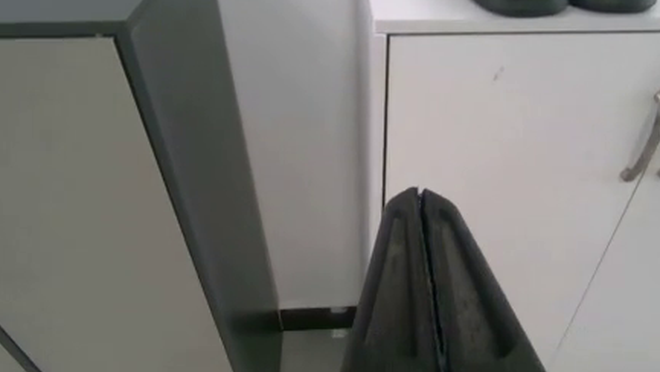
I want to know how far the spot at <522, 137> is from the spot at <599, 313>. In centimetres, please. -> 27.3 cm.
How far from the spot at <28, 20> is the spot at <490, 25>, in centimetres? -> 28.3 cm.
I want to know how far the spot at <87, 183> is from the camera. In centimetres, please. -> 40.4 cm.
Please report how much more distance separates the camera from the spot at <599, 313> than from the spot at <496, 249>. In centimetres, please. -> 6.7 cm.
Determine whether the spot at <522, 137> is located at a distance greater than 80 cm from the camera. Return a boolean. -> False
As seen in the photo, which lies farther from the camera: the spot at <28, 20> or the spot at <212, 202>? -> The spot at <212, 202>.
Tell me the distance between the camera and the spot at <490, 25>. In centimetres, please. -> 30.4 cm.
